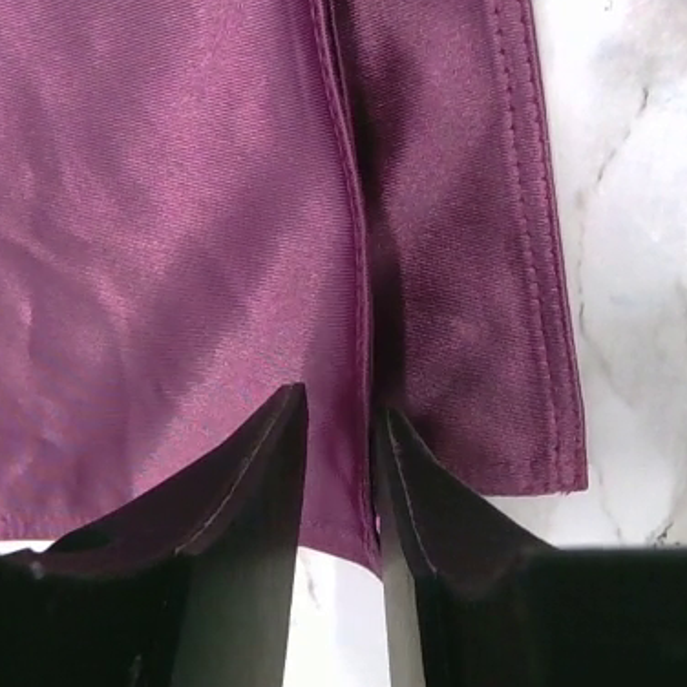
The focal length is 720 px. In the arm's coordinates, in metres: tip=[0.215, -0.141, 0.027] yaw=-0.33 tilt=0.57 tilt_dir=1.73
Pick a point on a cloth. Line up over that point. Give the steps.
Cloth: pixel (137, 158)
Where the gripper would land: (343, 401)
Gap right in the image ≈ -0.044 m
Gap up in the image ≈ 0.051 m
Image right, in the arm's axes = (cos(yaw), sin(yaw)) = (cos(-0.33), sin(-0.33)) = (0.946, -0.324)
Image up, in the arm's axes = (-sin(yaw), cos(yaw)) = (0.324, 0.946)
Move = gap right × image right + gap up × image up = -0.044 × (0.946, -0.324) + 0.051 × (0.324, 0.946) = (-0.025, 0.063) m
Goal = tip + move = (0.215, -0.141) + (-0.025, 0.063) = (0.190, -0.078) m
Distance to move = √((-0.025)² + 0.063²) = 0.068 m
Lined up before moving (within 0.02 m)? 0.068 ≥ 0.02, so no
